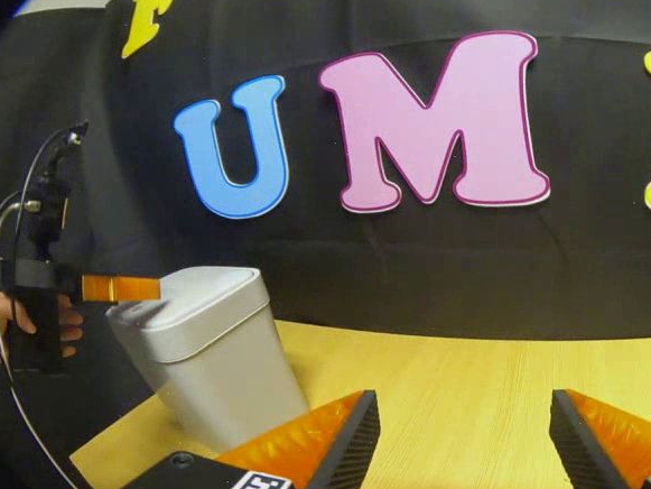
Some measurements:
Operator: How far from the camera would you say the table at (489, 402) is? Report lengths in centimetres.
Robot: 48.0
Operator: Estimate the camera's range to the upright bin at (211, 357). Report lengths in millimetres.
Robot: 439
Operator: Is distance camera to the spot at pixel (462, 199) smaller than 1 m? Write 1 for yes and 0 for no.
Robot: 1
